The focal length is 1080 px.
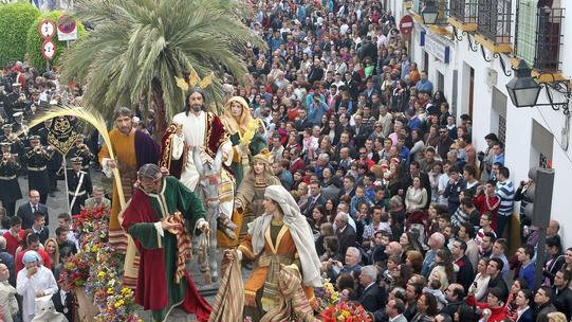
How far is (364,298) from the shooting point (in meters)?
11.9

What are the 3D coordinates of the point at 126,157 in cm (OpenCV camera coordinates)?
(-174, -4, 1179)

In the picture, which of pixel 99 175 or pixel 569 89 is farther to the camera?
pixel 99 175

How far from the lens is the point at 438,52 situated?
24092 mm

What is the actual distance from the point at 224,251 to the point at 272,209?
1737 mm

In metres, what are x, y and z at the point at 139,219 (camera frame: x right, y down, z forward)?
(-1.36, 0.55, 10.06)

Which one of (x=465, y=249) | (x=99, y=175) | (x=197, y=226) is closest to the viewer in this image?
(x=197, y=226)

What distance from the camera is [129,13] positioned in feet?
43.9

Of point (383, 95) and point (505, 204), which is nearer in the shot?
point (505, 204)

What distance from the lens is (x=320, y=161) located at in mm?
17914

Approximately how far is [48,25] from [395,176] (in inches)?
491

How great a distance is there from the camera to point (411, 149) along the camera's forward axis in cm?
1881

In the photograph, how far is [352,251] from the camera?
12.7 metres

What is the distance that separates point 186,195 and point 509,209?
6.50 m

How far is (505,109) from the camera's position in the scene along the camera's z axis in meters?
18.5

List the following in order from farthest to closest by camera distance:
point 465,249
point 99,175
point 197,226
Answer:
point 99,175, point 465,249, point 197,226

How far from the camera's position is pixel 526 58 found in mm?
15608

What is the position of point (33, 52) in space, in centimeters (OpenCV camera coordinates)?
(-691, -297, 2971)

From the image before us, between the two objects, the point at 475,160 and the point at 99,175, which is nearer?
the point at 475,160

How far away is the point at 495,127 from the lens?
1928 cm

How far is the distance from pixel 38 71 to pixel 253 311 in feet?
67.5

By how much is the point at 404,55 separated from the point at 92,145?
924 cm

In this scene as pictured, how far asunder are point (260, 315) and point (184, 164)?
80.1 inches
